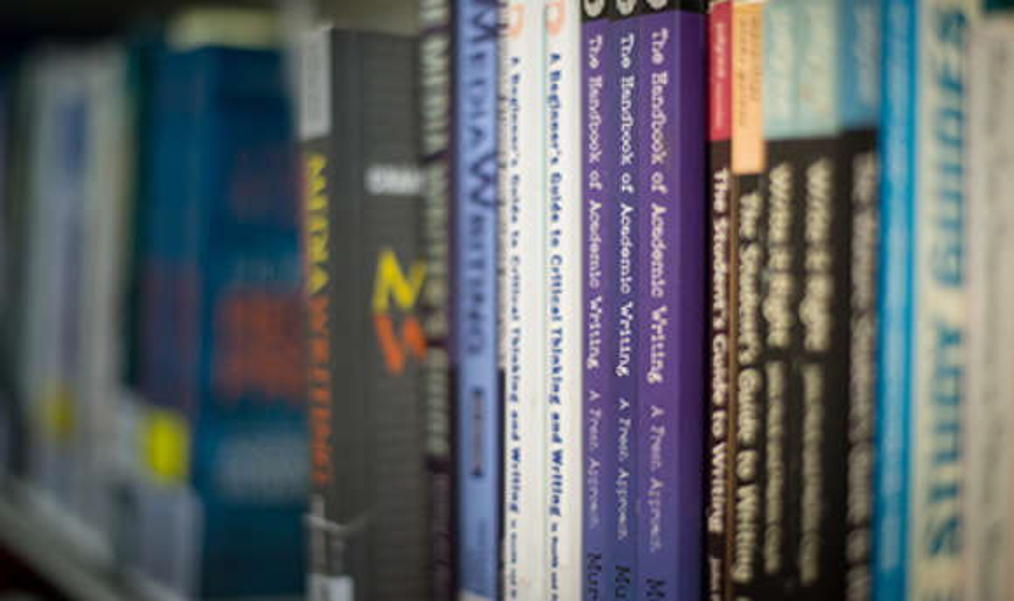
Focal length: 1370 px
The true length of the book at (67, 292), not its pixel size, is 9 in.
